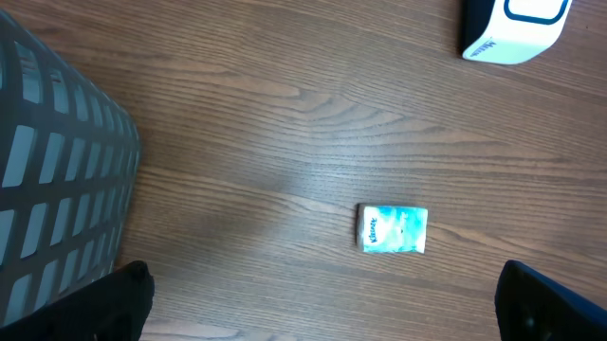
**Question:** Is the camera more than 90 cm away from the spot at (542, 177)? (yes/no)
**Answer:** no

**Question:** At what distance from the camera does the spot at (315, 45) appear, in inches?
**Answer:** The camera is 14.2 in from the spot at (315, 45).

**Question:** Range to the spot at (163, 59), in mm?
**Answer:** 336 mm from the camera.

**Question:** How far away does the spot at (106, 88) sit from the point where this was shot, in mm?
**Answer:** It's about 328 mm away.

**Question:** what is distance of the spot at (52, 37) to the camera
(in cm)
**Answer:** I'd estimate 32.0 cm.

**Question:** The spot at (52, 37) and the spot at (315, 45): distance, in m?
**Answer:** I get 0.280 m.

